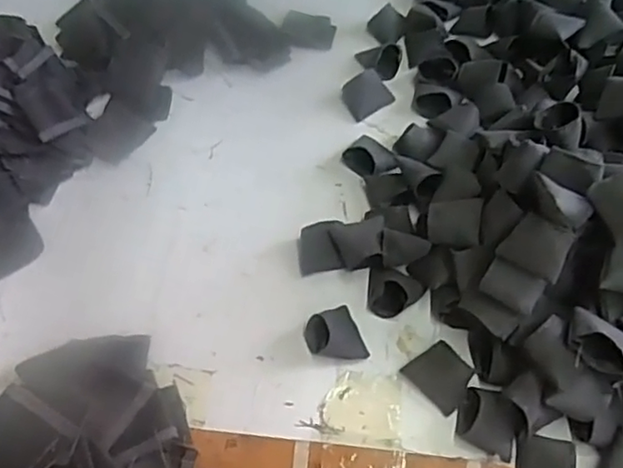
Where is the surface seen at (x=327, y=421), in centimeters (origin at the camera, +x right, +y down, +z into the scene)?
(1.1, 12.6, 41.9)

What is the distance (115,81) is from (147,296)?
0.220 metres

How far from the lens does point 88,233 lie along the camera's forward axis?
19.48 inches

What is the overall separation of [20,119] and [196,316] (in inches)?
8.47

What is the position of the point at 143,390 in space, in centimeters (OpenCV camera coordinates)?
(-10.8, 10.1, 40.4)

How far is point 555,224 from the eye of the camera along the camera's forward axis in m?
0.393

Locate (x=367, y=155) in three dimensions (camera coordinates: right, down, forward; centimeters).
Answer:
(4.7, -6.6, 52.0)

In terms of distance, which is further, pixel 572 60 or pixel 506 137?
pixel 572 60

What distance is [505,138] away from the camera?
0.464 m

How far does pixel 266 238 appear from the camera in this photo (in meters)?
0.498

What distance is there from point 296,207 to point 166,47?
0.207 meters

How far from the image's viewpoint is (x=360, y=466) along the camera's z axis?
15.40 inches

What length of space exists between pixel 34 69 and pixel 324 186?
25.6 cm

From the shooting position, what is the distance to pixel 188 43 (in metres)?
0.591

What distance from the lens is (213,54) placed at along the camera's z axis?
594mm

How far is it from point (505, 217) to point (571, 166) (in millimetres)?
54

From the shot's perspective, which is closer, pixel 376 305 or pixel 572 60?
pixel 376 305

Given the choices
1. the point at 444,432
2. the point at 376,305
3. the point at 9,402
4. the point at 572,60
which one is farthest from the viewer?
the point at 572,60

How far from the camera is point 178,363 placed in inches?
17.13

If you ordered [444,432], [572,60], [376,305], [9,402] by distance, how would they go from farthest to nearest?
[572,60] > [376,305] > [444,432] > [9,402]

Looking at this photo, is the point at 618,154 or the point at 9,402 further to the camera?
the point at 618,154

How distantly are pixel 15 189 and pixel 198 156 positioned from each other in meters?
0.147

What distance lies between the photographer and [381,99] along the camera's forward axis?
22.56 inches
